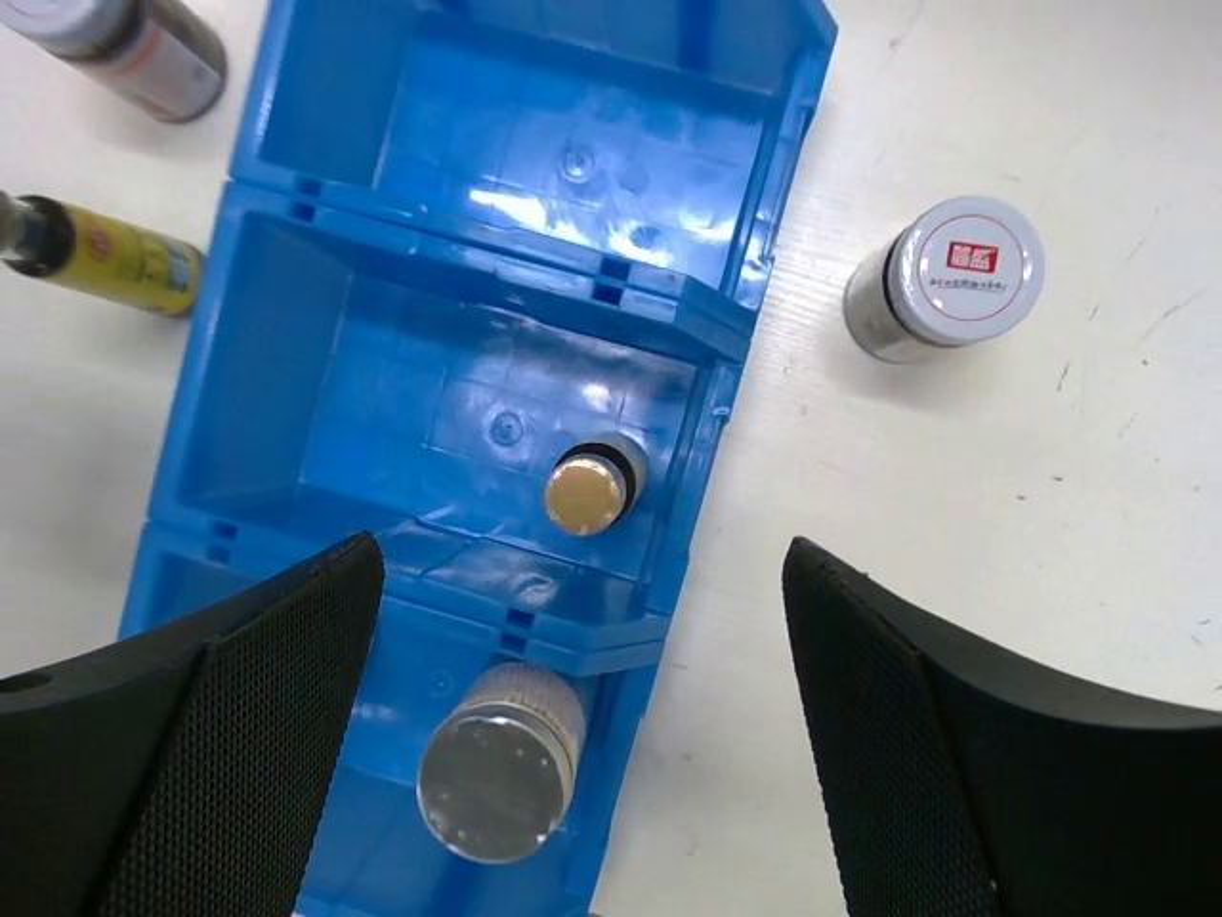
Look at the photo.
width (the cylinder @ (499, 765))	0.056 m.
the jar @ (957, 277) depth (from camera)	0.313 m.
